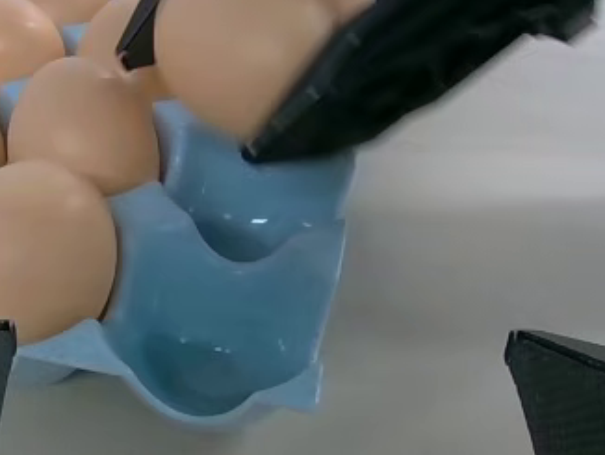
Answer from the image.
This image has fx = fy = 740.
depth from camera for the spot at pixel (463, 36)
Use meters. 0.164 m.
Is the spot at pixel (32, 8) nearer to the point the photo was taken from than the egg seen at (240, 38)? Nope.
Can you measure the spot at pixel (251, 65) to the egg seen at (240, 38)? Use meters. 0.006 m.
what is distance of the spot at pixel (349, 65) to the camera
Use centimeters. 15.2 cm.
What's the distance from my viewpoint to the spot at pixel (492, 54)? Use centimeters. 17.3 cm.
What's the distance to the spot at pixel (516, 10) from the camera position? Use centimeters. 17.2 cm.
